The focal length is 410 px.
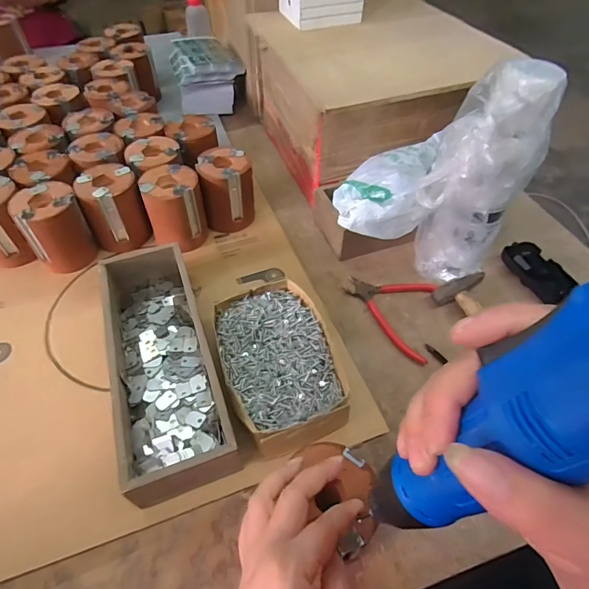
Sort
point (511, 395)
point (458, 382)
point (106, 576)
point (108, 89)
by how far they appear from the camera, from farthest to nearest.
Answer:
point (108, 89)
point (106, 576)
point (458, 382)
point (511, 395)

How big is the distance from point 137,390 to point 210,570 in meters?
0.179

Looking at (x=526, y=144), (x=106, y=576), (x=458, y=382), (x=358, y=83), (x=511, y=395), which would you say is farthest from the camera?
(x=358, y=83)

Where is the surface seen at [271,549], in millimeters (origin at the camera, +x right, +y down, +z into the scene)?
(-14, 150, 240)

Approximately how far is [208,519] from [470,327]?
0.344 meters

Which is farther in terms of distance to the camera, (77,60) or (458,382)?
(77,60)

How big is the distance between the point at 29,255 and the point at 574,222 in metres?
1.920

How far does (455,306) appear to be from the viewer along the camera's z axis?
546mm

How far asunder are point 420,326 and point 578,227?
1.582 m

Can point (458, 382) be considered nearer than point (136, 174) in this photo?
Yes

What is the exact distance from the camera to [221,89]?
0.812m

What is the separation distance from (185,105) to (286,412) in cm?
69.5

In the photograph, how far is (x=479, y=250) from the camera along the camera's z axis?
556mm

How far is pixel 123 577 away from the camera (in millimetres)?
359

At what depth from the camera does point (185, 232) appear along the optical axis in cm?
56.8

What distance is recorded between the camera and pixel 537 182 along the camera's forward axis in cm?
184.3

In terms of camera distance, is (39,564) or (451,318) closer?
(39,564)

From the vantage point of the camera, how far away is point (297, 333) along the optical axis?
448 millimetres

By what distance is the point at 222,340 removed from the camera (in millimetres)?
448

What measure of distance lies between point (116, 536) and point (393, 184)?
0.497 metres

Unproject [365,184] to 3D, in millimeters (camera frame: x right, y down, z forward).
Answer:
(96, -150, 554)

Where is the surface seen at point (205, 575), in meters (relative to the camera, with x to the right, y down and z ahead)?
(-0.079, 0.250, 0.363)

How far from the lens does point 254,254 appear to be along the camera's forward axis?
1.941 feet
